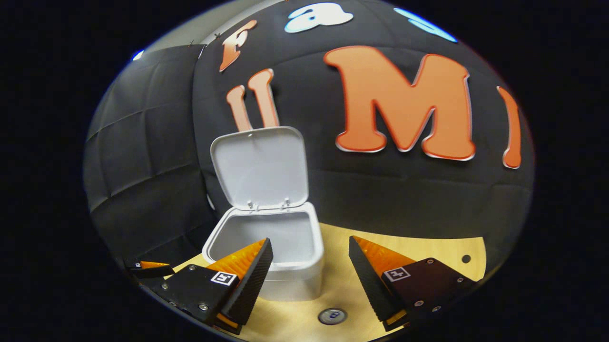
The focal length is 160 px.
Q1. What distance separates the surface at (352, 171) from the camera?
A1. Close to 39.2 cm.

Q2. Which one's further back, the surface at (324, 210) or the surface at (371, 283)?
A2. The surface at (324, 210).

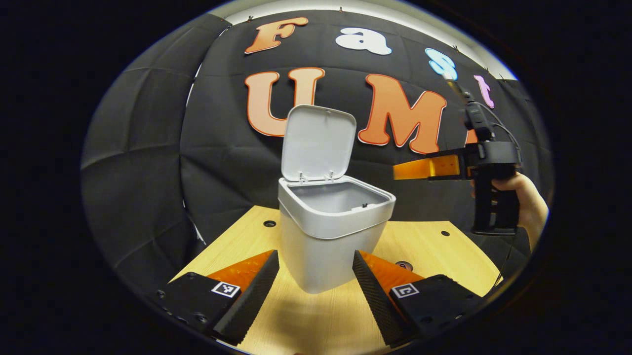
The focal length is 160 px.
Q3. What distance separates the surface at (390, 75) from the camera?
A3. Close to 44.0 cm.

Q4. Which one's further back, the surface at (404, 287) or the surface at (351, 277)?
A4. The surface at (351, 277).

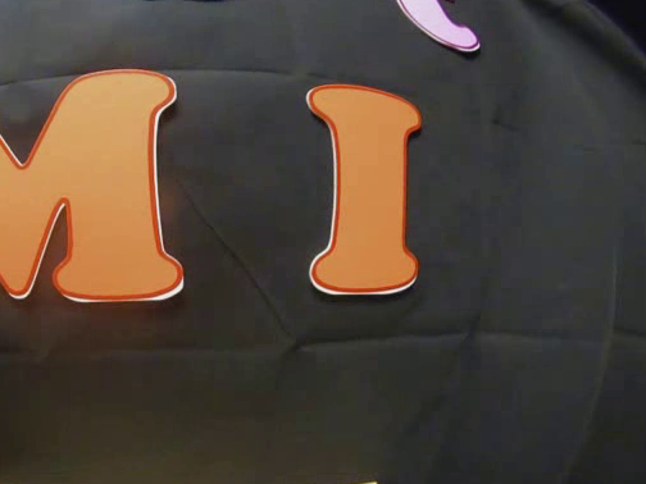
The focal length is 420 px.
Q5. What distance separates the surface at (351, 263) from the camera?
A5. Close to 50.5 cm.

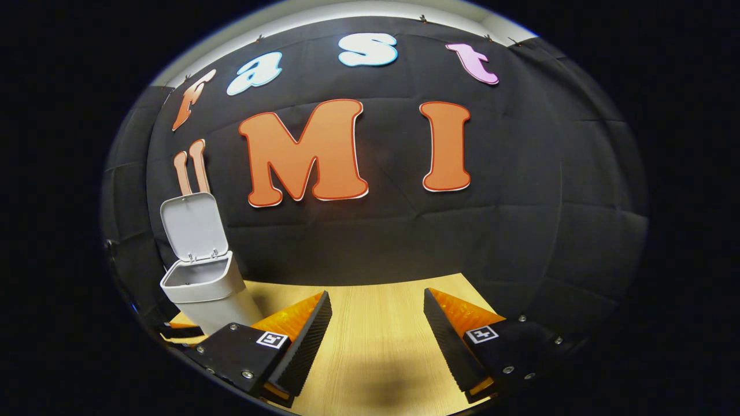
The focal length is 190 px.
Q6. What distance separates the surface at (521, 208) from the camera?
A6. Close to 52.2 cm.

